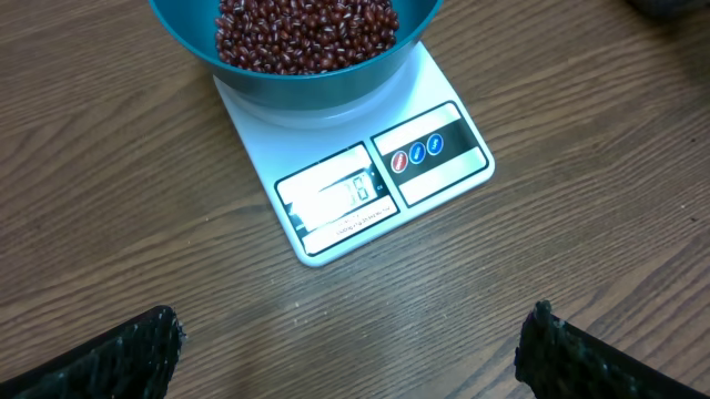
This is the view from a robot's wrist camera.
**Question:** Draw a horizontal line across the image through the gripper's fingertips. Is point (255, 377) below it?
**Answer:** yes

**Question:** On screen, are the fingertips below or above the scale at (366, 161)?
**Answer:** below

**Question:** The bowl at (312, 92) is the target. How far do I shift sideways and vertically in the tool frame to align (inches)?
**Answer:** left by 0.9 inches, up by 1.6 inches

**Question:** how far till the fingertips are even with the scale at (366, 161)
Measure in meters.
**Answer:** 0.163 meters

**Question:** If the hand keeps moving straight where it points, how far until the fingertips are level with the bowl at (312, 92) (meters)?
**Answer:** 0.123 meters

